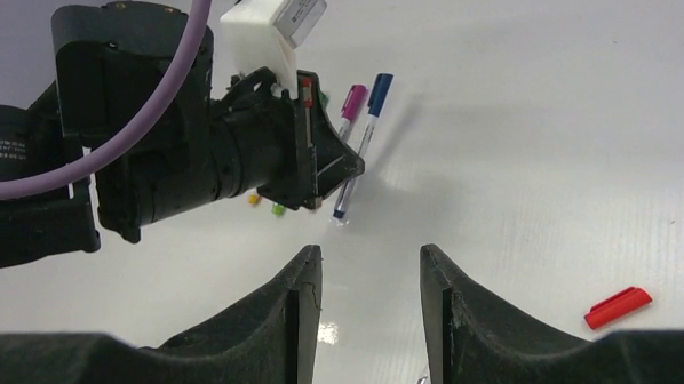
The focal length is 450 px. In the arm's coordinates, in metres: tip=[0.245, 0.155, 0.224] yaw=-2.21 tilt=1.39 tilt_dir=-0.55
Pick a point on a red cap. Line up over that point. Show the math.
Red cap: pixel (631, 297)
Going straight down, the gripper lands at: (497, 350)
Error right in the picture ≈ 0.092 m
Error up in the picture ≈ 0.024 m
Picture right, in the arm's axes = (cos(yaw), sin(yaw)) = (cos(-2.21), sin(-2.21)) = (-0.597, -0.803)
Picture up, in the arm's axes = (-sin(yaw), cos(yaw)) = (0.803, -0.597)
Move = error right · picture right + error up · picture up = 0.092 · (-0.597, -0.803) + 0.024 · (0.803, -0.597) = (-0.036, -0.088) m
New position = tip + move = (0.245, 0.155) + (-0.036, -0.088) = (0.209, 0.067) m
Distance to move = √((-0.036)² + (-0.088)²) = 0.095 m
Already lined up (within 0.02 m)? 0.095 ≥ 0.02, so no
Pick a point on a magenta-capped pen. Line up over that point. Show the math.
Magenta-capped pen: pixel (357, 96)
Going straight down, the gripper lands at: (497, 350)
Error right in the picture ≈ -0.105 m
Error up in the picture ≈ 0.256 m
Picture right, in the arm's axes = (cos(yaw), sin(yaw)) = (cos(-2.21), sin(-2.21)) = (-0.597, -0.803)
Picture up, in the arm's axes = (-sin(yaw), cos(yaw)) = (0.803, -0.597)
Move = error right · picture right + error up · picture up = -0.105 · (-0.597, -0.803) + 0.256 · (0.803, -0.597) = (0.268, -0.069) m
New position = tip + move = (0.245, 0.155) + (0.268, -0.069) = (0.513, 0.086) m
Distance to move = √(0.268² + (-0.069)²) = 0.277 m
Already lined up (within 0.02 m)? 0.277 ≥ 0.02, so no
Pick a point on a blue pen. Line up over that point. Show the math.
Blue pen: pixel (382, 85)
Going straight down, the gripper lands at: (497, 350)
Error right in the picture ≈ -0.067 m
Error up in the picture ≈ 0.238 m
Picture right, in the arm's axes = (cos(yaw), sin(yaw)) = (cos(-2.21), sin(-2.21)) = (-0.597, -0.803)
Picture up, in the arm's axes = (-sin(yaw), cos(yaw)) = (0.803, -0.597)
Move = error right · picture right + error up · picture up = -0.067 · (-0.597, -0.803) + 0.238 · (0.803, -0.597) = (0.231, -0.088) m
New position = tip + move = (0.245, 0.155) + (0.231, -0.088) = (0.476, 0.067) m
Distance to move = √(0.231² + (-0.088)²) = 0.247 m
Already lined up (within 0.02 m)? 0.247 ≥ 0.02, so no
